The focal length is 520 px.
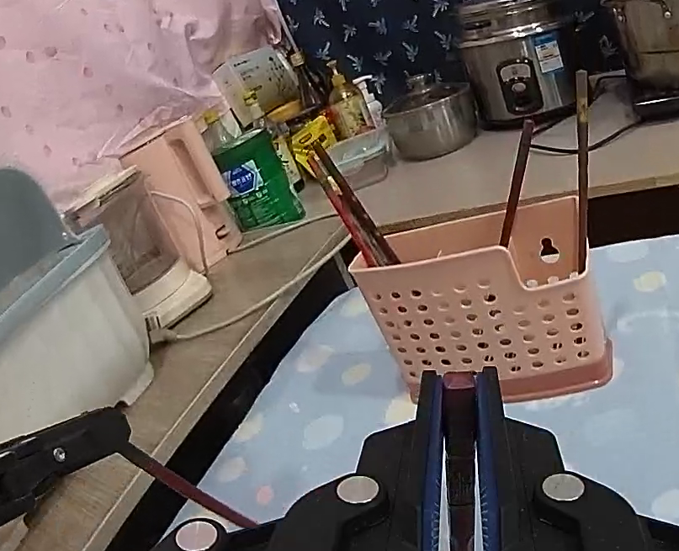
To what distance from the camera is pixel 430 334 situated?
0.421 m

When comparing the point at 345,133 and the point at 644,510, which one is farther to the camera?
the point at 345,133

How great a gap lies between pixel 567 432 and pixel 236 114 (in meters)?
1.109

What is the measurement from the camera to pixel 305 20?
130.0 cm

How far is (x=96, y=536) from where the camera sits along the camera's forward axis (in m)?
0.398

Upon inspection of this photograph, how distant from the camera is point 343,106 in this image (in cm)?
117.4

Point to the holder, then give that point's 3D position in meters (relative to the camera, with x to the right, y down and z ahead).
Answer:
[482, 307], at (0.107, 0.024, 0.381)

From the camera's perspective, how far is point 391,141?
102.0cm

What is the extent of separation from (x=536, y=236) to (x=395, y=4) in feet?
3.303

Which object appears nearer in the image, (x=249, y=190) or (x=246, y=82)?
(x=249, y=190)

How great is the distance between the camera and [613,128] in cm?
76.1

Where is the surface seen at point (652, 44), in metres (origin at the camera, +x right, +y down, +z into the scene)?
(0.480, -0.375, 0.659)

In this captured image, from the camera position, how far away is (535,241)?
1.306 ft

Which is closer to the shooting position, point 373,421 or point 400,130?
point 373,421

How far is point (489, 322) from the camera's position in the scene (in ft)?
1.265

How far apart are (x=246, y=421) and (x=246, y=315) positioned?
13.7 cm

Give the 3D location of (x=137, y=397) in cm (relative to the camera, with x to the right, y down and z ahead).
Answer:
(-24.8, 14.4, 58.4)

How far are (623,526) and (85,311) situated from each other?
21.77 inches
